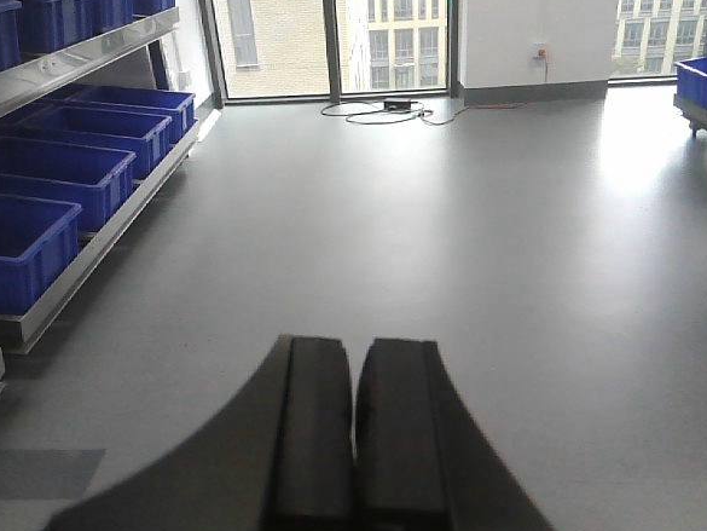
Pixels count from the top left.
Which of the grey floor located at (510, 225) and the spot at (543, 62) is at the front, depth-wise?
the grey floor located at (510, 225)
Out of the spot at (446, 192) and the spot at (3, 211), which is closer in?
the spot at (3, 211)
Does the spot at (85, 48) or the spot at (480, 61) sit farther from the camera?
the spot at (480, 61)
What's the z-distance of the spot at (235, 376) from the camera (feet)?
about 5.0 feet
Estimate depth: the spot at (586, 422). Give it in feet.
about 4.4 feet
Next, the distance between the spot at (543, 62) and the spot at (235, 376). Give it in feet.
about 9.4 feet
